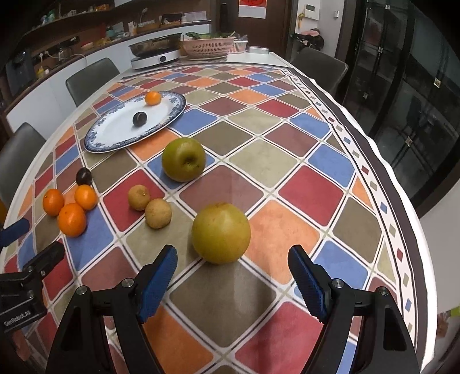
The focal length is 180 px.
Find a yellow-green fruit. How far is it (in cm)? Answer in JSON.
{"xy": [221, 229], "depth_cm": 12.0}
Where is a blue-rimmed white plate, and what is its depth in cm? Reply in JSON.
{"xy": [114, 131], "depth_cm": 26.2}
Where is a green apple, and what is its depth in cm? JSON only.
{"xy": [184, 156], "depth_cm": 16.7}
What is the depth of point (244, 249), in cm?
13.0
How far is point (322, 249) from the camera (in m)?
0.155
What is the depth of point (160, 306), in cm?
12.2
